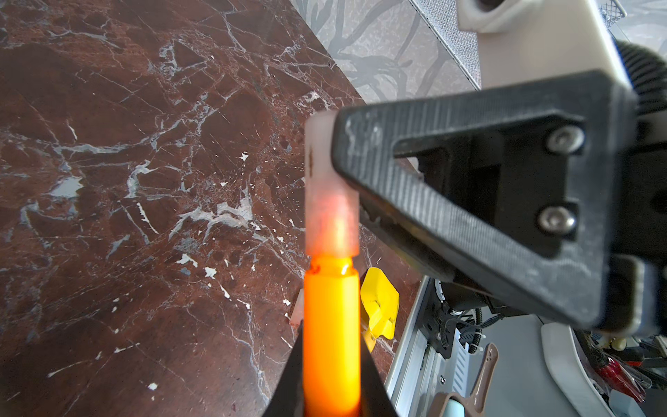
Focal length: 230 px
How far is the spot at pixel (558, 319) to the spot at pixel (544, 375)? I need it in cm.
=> Just about 67.7 centimetres.
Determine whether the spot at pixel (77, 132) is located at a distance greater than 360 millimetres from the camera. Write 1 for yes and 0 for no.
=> 0
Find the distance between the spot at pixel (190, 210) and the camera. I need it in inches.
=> 9.2 inches or so.
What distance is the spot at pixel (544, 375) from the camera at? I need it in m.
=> Roughly 0.510 metres from the viewpoint.
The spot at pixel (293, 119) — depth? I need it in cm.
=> Somewhere near 39.3 centimetres.
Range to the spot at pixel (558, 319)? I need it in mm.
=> Its depth is about 64 millimetres.
